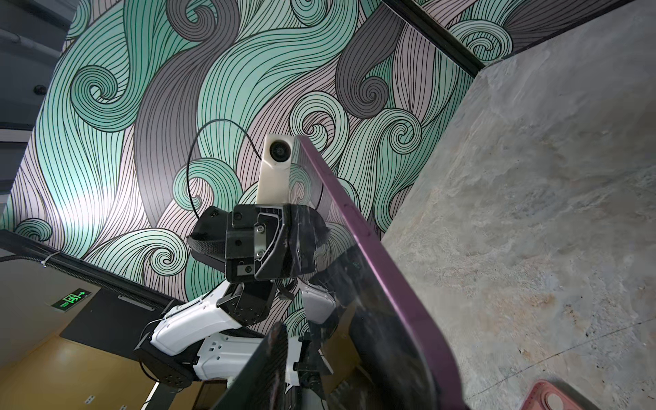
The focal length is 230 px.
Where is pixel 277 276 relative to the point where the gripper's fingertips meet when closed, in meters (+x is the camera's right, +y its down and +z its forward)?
(-0.053, 0.012, 0.112)

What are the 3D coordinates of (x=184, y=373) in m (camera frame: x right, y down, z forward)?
(-0.274, 0.286, 0.411)

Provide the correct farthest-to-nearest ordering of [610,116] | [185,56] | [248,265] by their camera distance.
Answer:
[185,56]
[610,116]
[248,265]

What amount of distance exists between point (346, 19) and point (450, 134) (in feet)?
1.342

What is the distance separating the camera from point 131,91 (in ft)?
1.925

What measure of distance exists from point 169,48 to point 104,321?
76.5cm

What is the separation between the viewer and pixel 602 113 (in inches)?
12.19

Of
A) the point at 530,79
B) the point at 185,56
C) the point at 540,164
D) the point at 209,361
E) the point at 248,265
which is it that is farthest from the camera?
the point at 185,56

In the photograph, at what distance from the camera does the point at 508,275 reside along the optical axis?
32.2 cm

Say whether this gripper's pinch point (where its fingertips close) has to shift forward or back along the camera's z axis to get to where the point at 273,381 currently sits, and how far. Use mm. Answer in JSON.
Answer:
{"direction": "back", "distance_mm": 19}

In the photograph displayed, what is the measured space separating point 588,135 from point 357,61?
0.530 m

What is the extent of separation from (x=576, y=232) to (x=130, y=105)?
0.918m

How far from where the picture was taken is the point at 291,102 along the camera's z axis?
65.0cm

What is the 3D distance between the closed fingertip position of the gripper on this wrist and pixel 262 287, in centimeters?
24.7

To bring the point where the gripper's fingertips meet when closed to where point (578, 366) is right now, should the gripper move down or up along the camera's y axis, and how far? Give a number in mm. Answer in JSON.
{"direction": "down", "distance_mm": 99}

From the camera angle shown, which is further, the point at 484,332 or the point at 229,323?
the point at 229,323

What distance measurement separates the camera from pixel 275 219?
210 mm

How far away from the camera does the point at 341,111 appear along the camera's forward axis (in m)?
0.675

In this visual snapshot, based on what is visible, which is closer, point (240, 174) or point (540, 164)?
point (540, 164)

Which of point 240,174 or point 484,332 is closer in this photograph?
point 484,332

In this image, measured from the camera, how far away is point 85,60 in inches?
22.07

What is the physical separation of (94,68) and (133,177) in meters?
0.256

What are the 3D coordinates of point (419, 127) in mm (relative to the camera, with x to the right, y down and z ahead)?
(253, -215, 714)

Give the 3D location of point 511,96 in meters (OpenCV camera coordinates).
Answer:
(0.367, -0.208, 0.488)

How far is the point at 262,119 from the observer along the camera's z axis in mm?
647

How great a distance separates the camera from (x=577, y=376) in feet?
0.723

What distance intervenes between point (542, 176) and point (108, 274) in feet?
3.414
